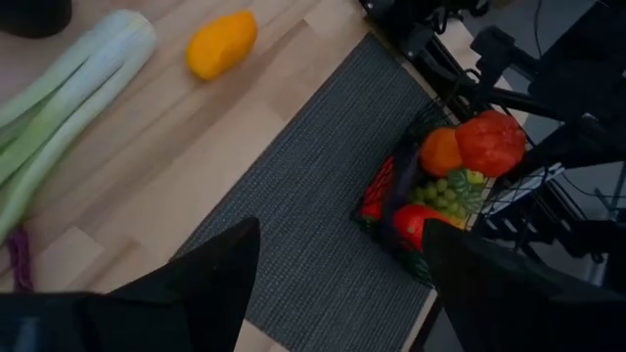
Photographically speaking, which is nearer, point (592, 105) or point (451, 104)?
point (592, 105)

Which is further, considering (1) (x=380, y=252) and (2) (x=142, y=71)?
(1) (x=380, y=252)

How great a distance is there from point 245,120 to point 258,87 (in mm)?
55

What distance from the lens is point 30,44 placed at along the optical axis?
1.134 ft

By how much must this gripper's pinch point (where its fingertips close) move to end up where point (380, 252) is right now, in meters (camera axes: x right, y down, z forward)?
(0.094, 0.097, 0.389)

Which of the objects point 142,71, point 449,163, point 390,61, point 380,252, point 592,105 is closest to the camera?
point 592,105

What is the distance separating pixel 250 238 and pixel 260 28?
1.460 feet

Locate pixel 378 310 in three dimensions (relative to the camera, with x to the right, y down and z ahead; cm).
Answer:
(9.6, 20.1, 48.1)

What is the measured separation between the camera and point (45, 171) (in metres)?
0.317

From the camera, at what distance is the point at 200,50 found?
0.381 m

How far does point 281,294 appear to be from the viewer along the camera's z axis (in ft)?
1.387

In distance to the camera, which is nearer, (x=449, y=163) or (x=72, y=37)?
(x=72, y=37)

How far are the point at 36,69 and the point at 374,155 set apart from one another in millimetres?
445

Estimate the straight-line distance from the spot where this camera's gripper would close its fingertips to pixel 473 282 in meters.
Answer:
0.043

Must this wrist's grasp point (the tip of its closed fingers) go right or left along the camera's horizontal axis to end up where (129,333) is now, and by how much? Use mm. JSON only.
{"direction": "left", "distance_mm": 35}

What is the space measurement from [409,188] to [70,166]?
0.406 m

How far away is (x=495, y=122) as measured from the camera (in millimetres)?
365

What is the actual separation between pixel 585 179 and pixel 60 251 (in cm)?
290.8

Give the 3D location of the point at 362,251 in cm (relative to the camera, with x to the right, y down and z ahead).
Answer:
(7.2, 11.1, 48.4)

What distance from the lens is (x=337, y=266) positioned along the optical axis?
464 millimetres

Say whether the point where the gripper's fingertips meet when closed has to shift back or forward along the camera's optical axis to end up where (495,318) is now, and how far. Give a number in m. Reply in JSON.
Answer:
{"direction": "back", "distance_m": 0.039}

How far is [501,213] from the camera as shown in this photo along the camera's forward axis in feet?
2.033

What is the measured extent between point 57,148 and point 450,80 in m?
0.587

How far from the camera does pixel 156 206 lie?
1.229 feet

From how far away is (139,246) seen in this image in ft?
1.185

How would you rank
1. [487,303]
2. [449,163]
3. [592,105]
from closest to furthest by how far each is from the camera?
1. [487,303]
2. [592,105]
3. [449,163]

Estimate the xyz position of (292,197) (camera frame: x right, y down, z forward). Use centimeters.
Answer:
(-3.1, 2.6, 44.9)
